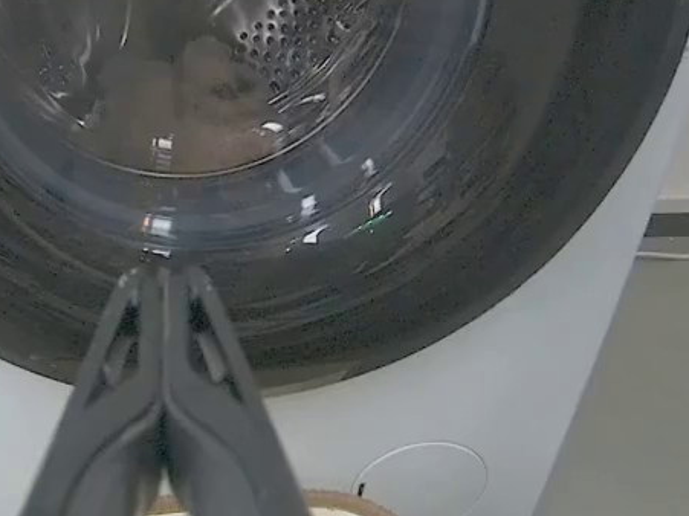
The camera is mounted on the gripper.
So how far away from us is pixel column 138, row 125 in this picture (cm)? 46.4 cm
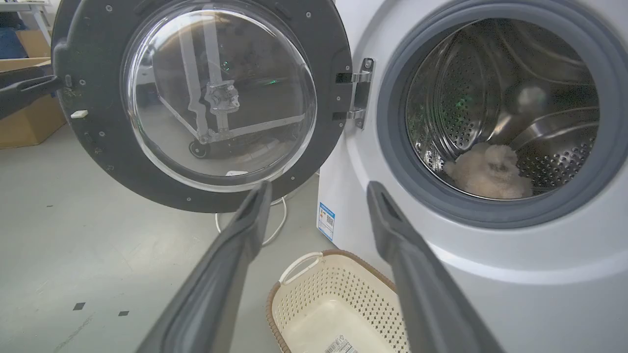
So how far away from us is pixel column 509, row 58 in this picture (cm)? 56.4 cm
